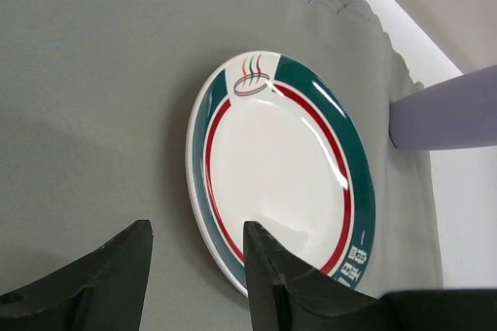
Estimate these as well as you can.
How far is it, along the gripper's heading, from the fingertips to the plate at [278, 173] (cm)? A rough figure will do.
12
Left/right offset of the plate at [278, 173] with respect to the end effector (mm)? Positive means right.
+54
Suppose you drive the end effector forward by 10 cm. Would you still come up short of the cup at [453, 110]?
yes
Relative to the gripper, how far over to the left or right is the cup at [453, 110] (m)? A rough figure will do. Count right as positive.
+0.24
